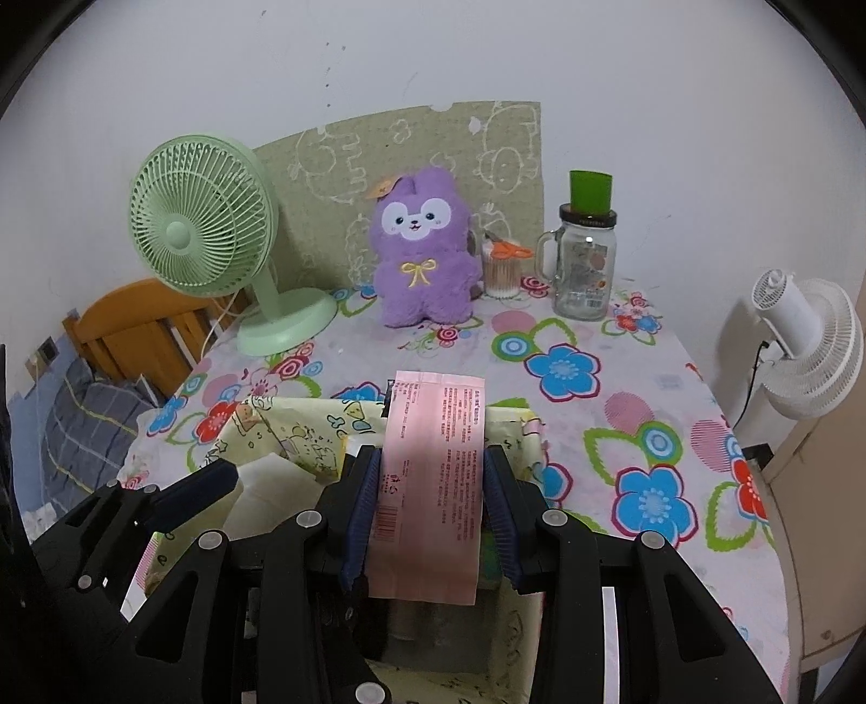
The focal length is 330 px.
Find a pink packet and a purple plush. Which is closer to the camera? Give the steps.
Pink packet: at (433, 477), depth ≈ 11.5 cm
Purple plush: at (425, 255), depth ≈ 38.9 cm
Compare the depths: 11.5 < 38.9
Answer: pink packet
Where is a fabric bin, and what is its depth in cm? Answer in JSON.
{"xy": [303, 428], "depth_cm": 21.0}
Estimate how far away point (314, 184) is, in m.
0.445
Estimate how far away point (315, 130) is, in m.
0.386
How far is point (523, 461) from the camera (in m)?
0.160
